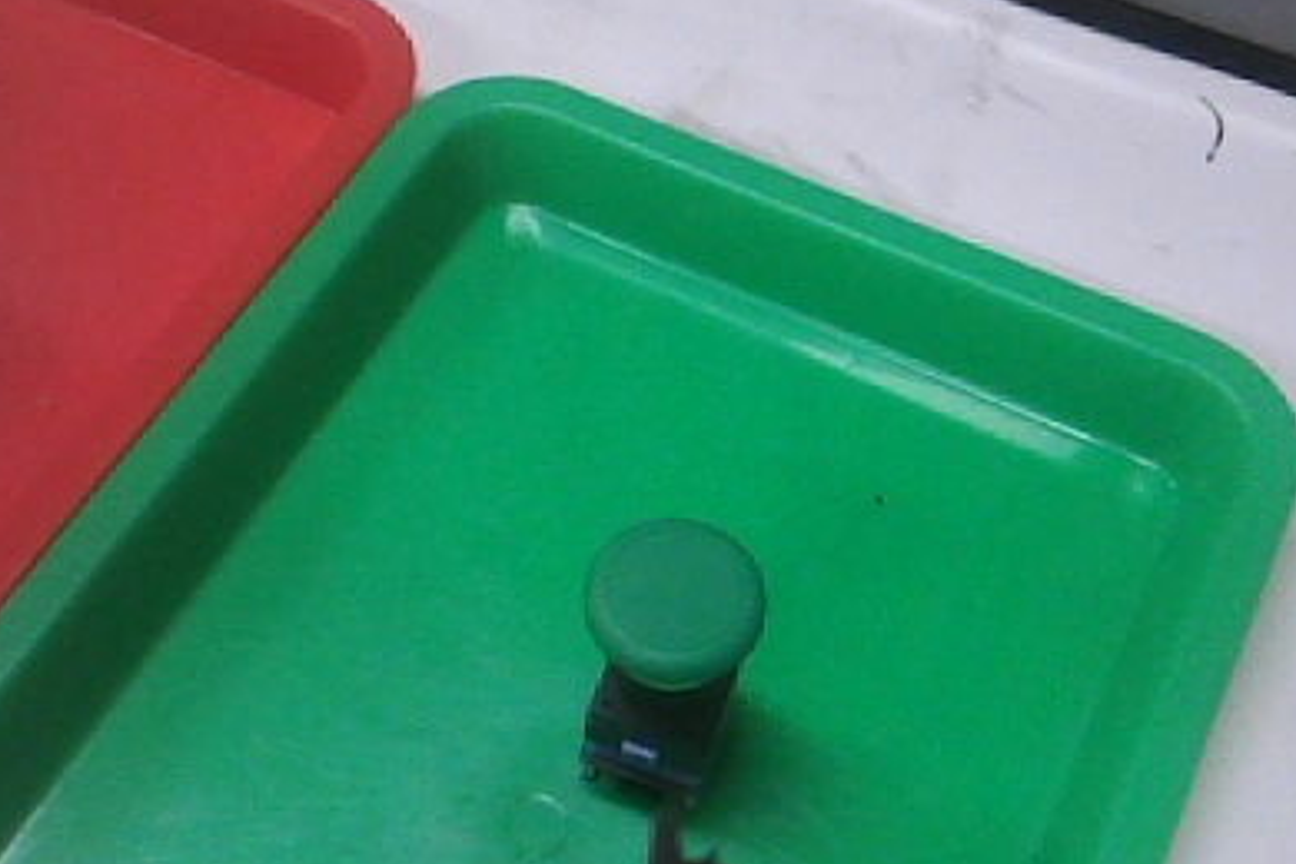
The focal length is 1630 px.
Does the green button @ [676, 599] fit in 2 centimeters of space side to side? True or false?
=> False
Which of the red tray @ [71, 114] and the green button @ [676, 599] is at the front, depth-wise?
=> The green button
